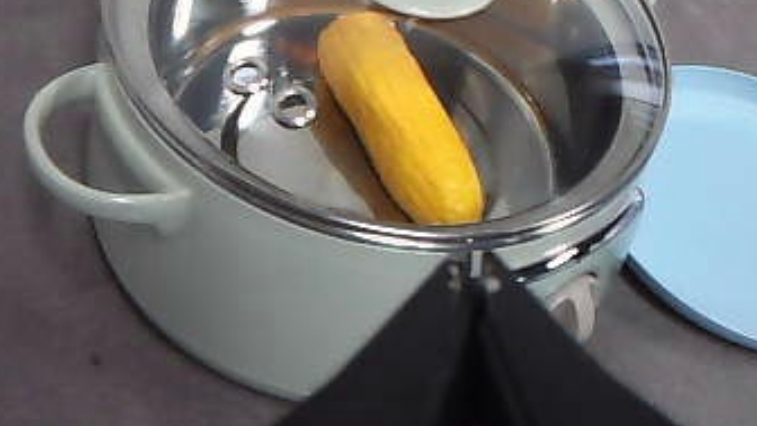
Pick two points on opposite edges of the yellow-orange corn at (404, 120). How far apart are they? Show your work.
Actual size ~ 4.1 cm
Opposite edges: (361, 146), (439, 101)
Apparent size = sqrt((439 - 361)**2 + (146 - 101)**2) = 90 px
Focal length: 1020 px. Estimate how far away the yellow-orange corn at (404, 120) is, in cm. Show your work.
Depth = focal length * actual size / apparent size = 1020 * 4.1 / 90 = 46.5 cm
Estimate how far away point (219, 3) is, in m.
0.467
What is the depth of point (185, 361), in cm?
44.5
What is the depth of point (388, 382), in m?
0.094
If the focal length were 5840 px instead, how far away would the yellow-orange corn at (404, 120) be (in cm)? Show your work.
Depth = focal length * actual size / apparent size = 5840 * 4.1 / 90 = 266.0 cm
